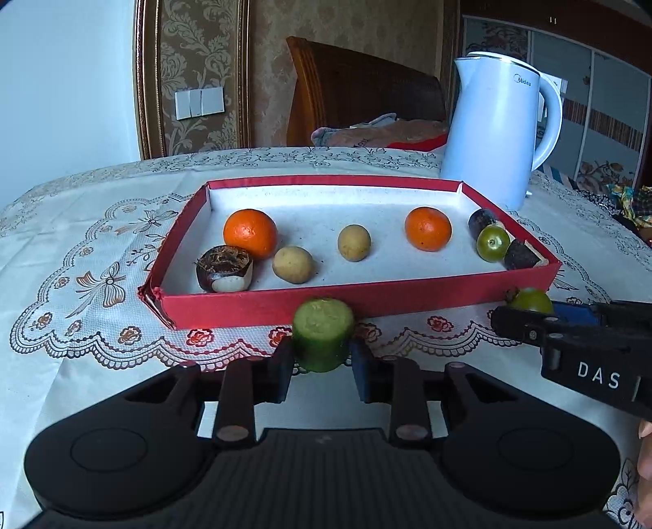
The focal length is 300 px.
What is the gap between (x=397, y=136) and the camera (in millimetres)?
1210

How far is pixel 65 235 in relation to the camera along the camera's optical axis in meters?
0.28

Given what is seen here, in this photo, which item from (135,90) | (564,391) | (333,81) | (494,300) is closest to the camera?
(564,391)

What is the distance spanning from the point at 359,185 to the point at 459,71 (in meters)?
0.25

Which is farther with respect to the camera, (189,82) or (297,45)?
(297,45)

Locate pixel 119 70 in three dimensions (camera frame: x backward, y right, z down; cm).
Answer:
(-56.4, -56.5, -55.7)

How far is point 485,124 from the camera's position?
350mm

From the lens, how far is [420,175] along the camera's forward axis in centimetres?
47.5

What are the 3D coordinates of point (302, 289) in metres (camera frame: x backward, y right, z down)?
(-0.168, -0.011, 0.010)

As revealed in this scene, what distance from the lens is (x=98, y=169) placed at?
516 mm

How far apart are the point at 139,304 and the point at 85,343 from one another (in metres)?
0.05

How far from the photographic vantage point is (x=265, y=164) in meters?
0.48

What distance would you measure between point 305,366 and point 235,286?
0.07 metres

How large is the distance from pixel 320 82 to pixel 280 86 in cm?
16.1

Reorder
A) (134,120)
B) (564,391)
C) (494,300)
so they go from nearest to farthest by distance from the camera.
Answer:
(564,391), (494,300), (134,120)

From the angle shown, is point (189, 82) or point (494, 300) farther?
point (189, 82)

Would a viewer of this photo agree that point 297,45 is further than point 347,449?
Yes

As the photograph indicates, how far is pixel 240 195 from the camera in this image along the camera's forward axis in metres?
0.32

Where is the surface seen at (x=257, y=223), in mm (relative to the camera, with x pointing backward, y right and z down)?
(-221, -48, -35)

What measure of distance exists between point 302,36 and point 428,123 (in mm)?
958

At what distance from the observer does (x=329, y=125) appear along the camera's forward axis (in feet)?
3.84

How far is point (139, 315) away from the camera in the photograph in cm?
18.7

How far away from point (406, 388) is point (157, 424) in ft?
0.22
